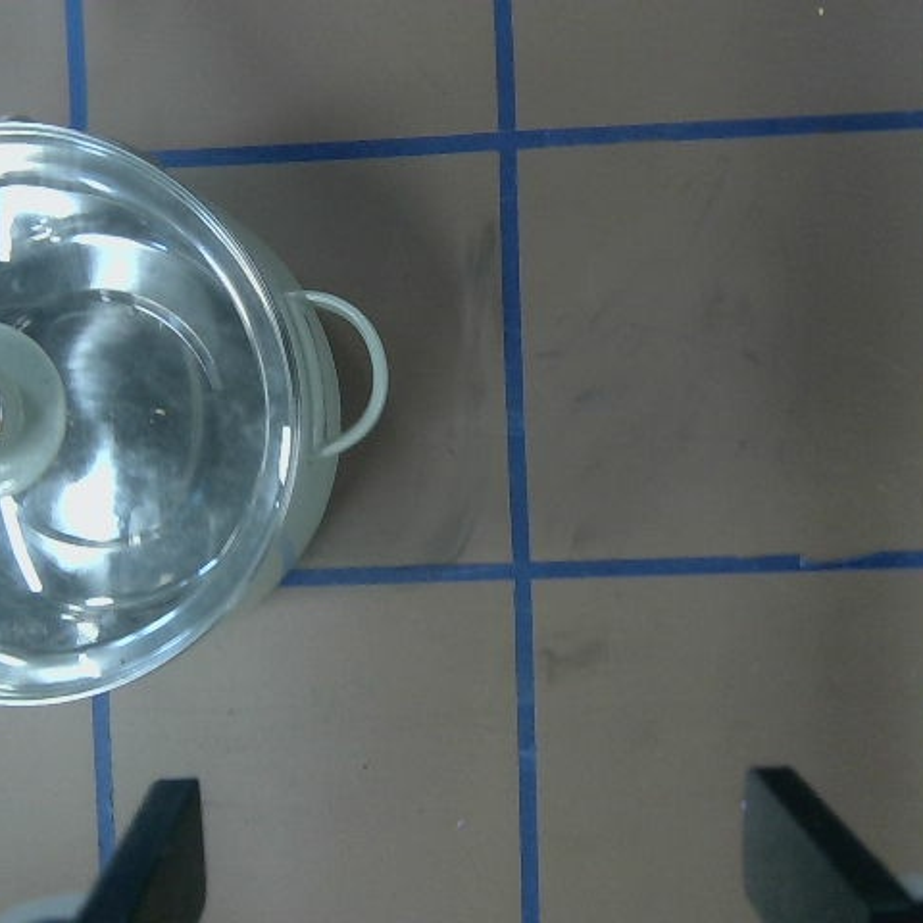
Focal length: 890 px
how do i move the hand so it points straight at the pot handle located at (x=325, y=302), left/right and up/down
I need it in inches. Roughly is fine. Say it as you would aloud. Left: two inches; up: four inches.
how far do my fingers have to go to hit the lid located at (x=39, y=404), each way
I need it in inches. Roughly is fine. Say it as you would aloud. Left: six inches; up: two inches; forward: seven inches.
